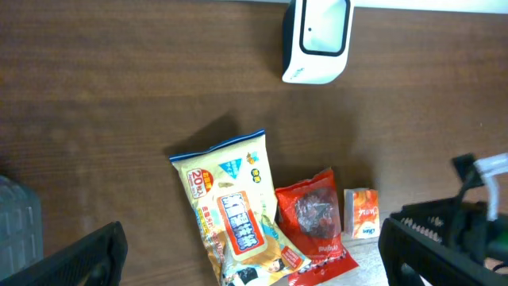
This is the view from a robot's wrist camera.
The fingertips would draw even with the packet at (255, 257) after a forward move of 7 in.
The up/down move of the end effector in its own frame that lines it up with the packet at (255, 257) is 8 in down.
